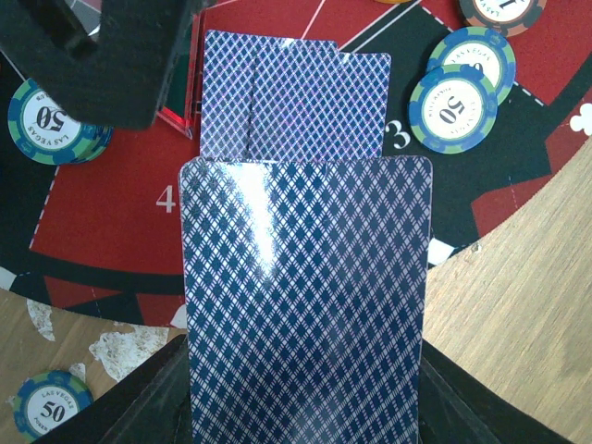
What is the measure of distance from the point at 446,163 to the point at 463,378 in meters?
0.127

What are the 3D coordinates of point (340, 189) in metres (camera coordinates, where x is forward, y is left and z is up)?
(0.074, -0.009, 0.007)

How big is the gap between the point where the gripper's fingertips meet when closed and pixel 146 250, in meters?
0.112

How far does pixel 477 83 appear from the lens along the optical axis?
162 millimetres

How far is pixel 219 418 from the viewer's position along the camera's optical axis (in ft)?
0.260

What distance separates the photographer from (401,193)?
0.074m

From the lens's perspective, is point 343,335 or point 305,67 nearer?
point 343,335

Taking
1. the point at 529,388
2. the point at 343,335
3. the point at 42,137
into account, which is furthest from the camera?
the point at 529,388

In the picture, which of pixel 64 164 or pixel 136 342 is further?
pixel 136 342

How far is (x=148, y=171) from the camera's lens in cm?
17.5

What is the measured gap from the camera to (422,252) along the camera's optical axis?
0.076 meters

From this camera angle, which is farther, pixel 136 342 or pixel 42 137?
pixel 136 342

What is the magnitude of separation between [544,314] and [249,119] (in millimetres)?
172

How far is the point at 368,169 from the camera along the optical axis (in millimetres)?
74

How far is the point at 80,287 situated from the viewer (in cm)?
17.8

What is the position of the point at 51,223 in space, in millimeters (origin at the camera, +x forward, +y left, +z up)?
(177, 120, 1)

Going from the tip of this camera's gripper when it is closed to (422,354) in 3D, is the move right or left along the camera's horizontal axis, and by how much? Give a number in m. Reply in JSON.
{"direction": "right", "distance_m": 0.027}

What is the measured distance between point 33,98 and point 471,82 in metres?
0.194

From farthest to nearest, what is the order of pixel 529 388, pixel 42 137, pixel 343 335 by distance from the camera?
pixel 529 388 → pixel 42 137 → pixel 343 335

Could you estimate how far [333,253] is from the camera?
75mm

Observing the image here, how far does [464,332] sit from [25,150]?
0.726 ft

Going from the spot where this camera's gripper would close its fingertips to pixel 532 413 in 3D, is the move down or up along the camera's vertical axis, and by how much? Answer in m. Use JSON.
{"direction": "down", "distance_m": 0.059}

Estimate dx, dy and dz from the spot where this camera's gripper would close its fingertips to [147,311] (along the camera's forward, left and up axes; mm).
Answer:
(82, 73, -8)

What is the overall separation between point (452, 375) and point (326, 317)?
0.026m

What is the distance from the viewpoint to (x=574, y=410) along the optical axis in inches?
7.04

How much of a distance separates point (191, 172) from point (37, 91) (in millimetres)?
135

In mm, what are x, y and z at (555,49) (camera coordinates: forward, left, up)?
(169, -123, 83)
